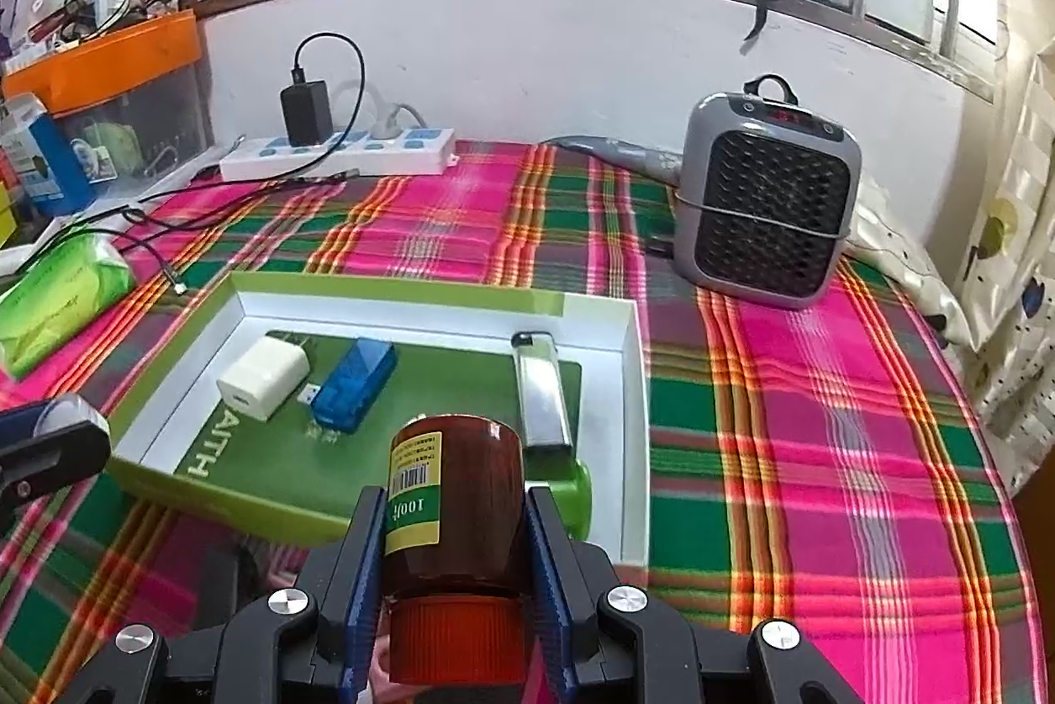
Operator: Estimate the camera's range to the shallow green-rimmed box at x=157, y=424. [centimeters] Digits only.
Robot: 24.6
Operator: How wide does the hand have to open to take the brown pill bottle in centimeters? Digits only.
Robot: 2.9
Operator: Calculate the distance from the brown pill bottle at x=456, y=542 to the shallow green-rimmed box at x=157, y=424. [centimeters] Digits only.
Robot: 22.0
